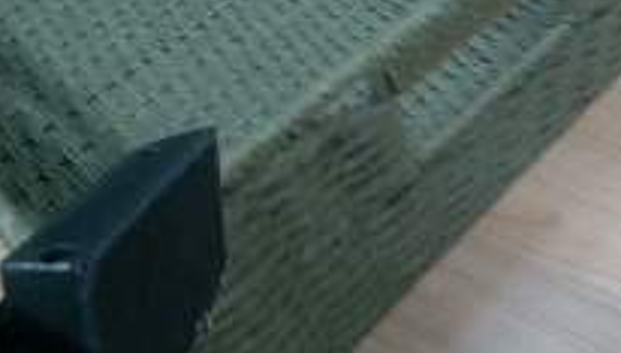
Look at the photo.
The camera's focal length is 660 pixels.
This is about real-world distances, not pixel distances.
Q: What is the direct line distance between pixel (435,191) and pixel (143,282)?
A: From pixel (435,191) to pixel (143,282) it is 14.6 centimeters.
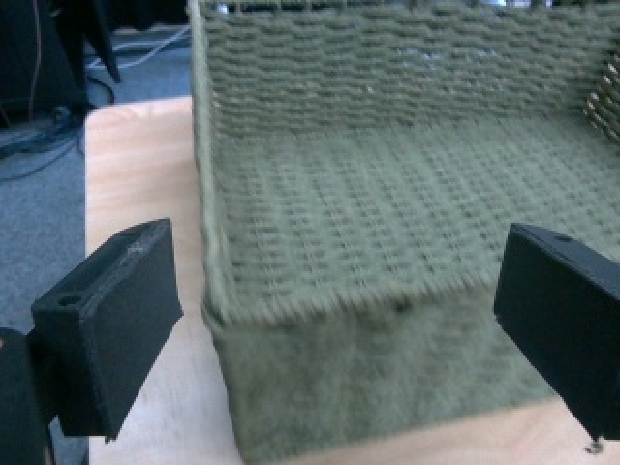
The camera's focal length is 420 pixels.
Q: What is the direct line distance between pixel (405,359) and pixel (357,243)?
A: From pixel (405,359) to pixel (357,243) it is 14.2 centimeters.
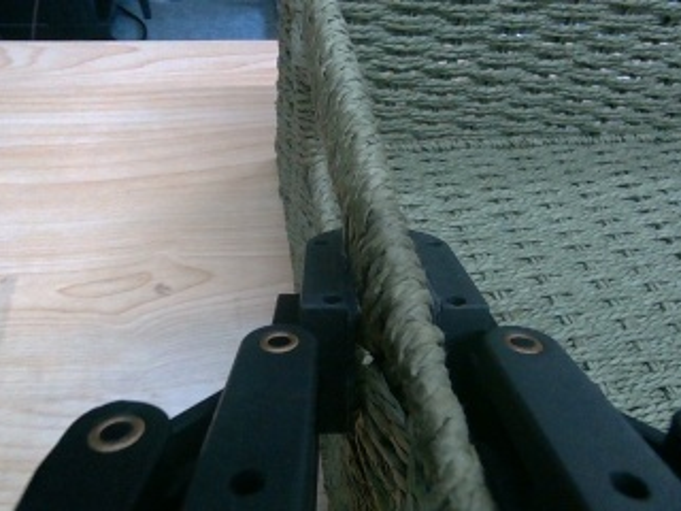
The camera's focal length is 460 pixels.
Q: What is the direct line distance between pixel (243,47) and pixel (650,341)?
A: From pixel (243,47) to pixel (650,341) it is 28.9 centimeters.
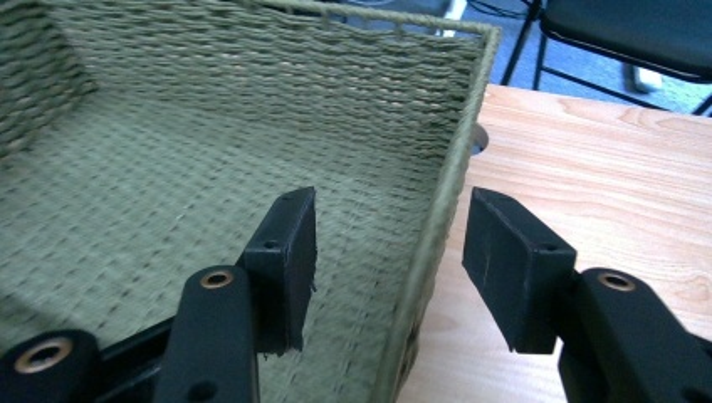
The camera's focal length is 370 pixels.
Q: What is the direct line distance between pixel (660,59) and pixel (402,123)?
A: From pixel (660,59) to pixel (402,123) it is 72.9 centimeters.
